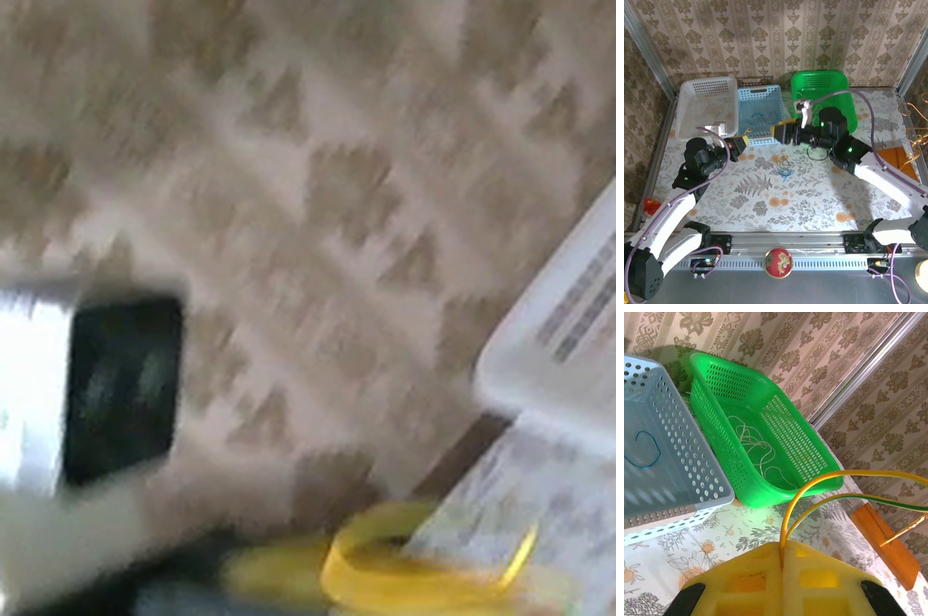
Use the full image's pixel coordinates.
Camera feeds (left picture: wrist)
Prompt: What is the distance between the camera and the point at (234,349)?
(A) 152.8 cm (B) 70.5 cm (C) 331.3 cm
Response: (B)

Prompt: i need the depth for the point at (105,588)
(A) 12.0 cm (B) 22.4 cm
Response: (B)

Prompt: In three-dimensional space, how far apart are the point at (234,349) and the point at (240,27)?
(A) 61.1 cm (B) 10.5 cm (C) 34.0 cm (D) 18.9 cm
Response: (D)

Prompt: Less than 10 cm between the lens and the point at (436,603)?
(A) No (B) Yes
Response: (A)

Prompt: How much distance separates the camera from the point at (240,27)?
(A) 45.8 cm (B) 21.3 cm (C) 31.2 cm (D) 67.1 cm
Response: (D)

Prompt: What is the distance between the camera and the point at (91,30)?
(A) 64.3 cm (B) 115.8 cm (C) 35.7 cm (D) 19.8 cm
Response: (A)

